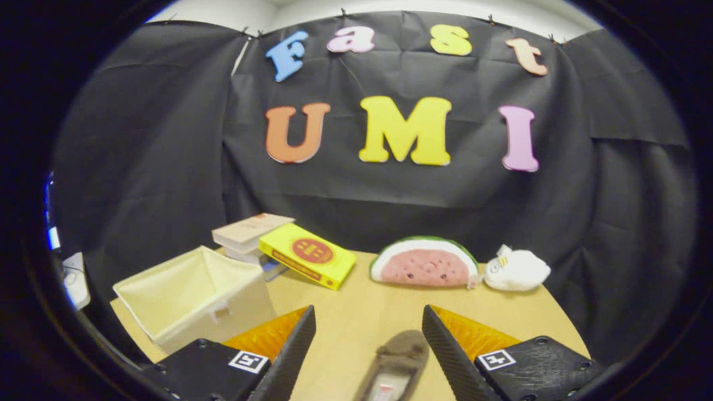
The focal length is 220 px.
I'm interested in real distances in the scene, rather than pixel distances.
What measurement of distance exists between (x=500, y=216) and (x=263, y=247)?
865mm

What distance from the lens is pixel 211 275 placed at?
1.257 ft

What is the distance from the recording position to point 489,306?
0.403 meters

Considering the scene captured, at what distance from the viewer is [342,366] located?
27.3 centimetres

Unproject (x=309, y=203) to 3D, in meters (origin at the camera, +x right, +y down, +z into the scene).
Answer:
(-0.206, 0.012, 0.948)

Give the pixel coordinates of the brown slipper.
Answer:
[390,378]

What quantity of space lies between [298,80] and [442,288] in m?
1.149

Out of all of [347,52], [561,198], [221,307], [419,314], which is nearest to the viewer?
[221,307]

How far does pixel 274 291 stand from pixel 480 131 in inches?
37.17

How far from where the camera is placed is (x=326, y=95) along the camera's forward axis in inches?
34.24

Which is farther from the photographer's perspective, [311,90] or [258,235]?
[311,90]

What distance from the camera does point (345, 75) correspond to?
0.830 metres

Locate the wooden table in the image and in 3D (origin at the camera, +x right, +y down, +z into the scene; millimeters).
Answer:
[368,301], at (26, 288, 491)

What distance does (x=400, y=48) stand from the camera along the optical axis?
735 mm

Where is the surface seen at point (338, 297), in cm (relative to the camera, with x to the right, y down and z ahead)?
(-5.2, 28.4, 50.9)

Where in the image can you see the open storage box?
(195,298)

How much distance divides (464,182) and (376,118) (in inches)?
17.78

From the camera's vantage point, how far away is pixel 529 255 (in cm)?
44.9

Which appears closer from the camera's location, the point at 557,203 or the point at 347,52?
the point at 557,203

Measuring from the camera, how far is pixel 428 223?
0.827m
